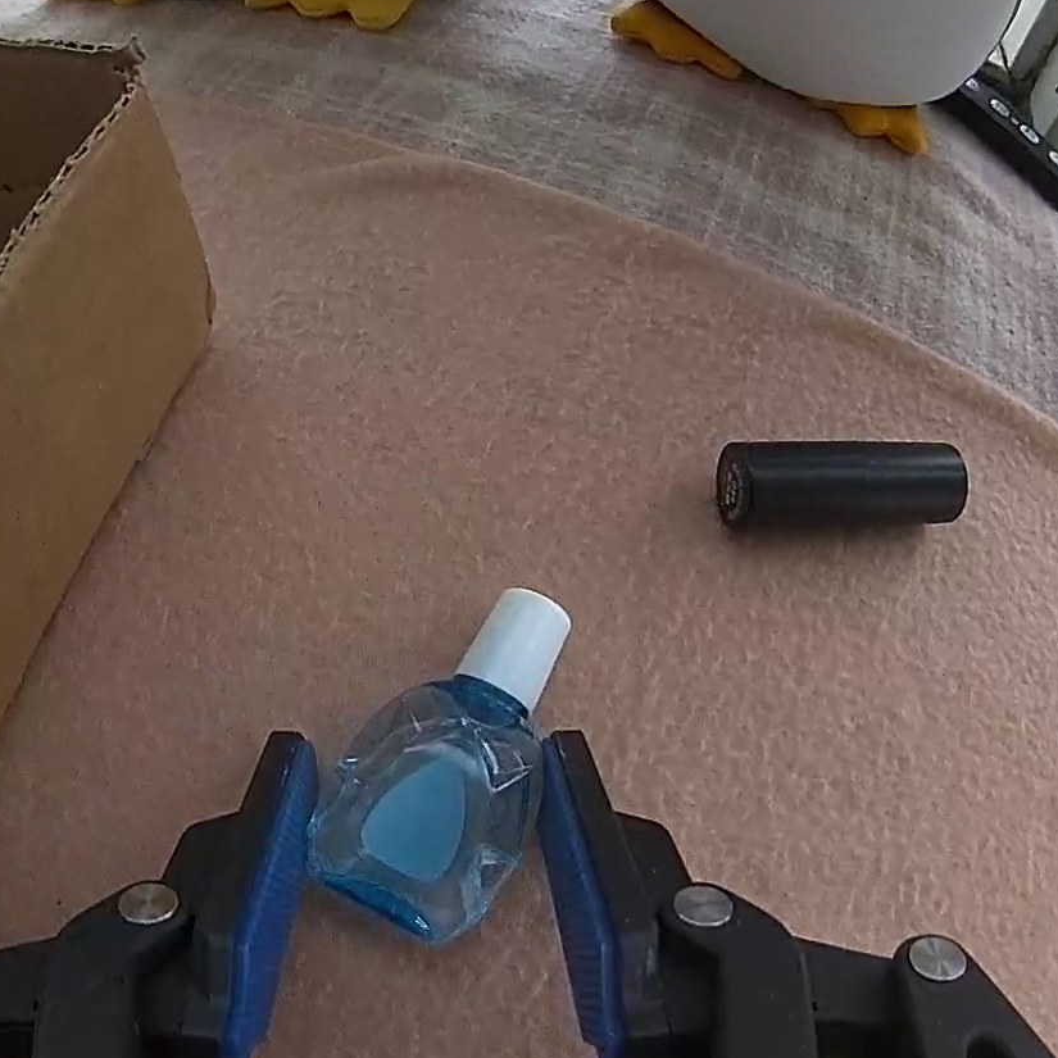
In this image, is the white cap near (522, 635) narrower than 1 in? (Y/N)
Y

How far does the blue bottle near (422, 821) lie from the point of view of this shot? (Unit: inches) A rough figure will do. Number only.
4

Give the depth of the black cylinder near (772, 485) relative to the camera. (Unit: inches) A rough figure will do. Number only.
5

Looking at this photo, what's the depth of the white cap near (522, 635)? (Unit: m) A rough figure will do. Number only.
0.12

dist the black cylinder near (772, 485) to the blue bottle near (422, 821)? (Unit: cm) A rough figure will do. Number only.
8

